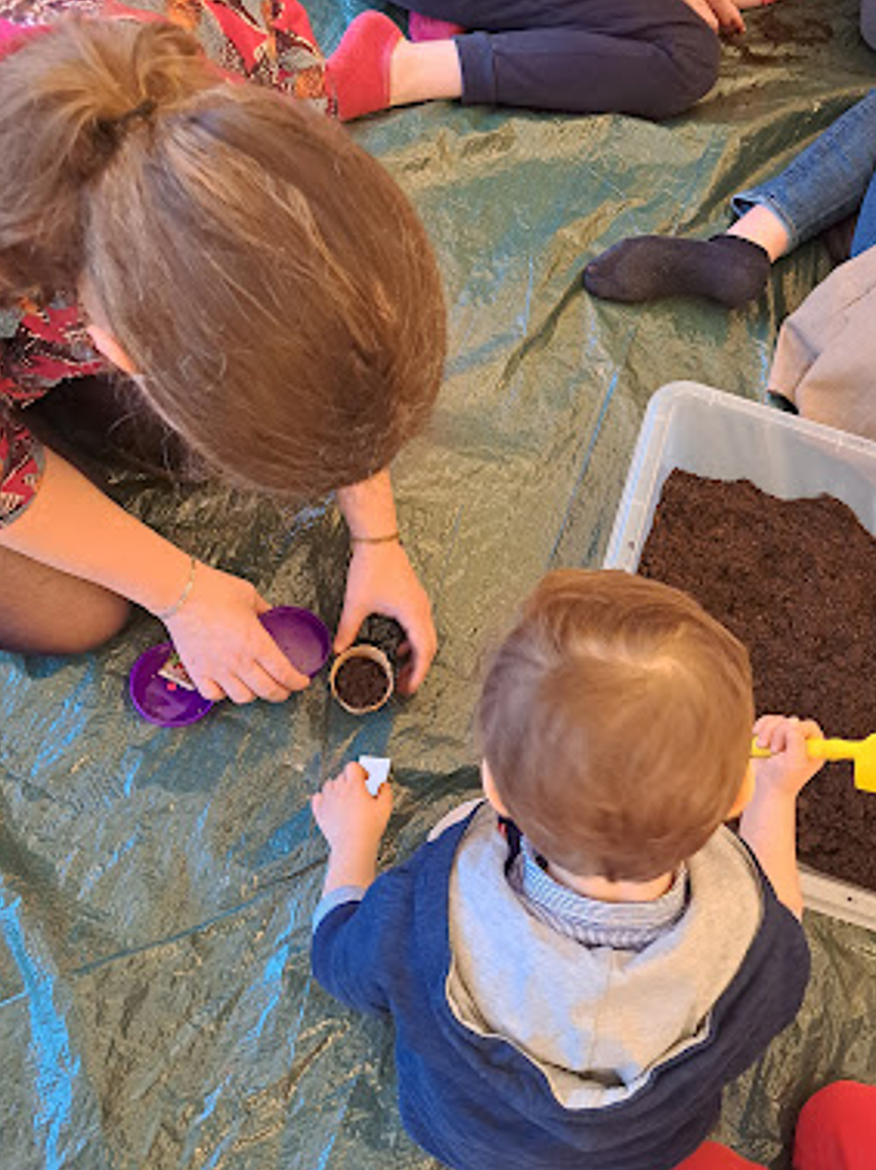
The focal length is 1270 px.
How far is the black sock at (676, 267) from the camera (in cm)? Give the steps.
Opposite edges: (585, 267), (769, 274)
Actual size ≈ 21.4 cm
Size in the image = sqrt((769 - 585)^2 + (274 - 267)^2) = 184 px
Distance from the camera = focal length * actual size / size in the image = 1270 * 21.4 / 184 = 147.7 cm
